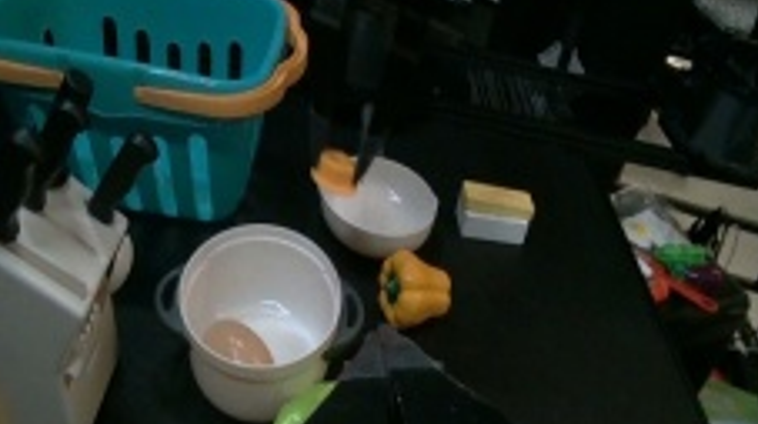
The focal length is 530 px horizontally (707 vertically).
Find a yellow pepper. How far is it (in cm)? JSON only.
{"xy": [412, 292], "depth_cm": 41.5}
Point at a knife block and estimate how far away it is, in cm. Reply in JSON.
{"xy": [38, 308], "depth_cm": 25.3}
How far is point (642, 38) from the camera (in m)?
0.819
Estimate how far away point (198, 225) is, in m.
0.458
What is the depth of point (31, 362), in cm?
26.9
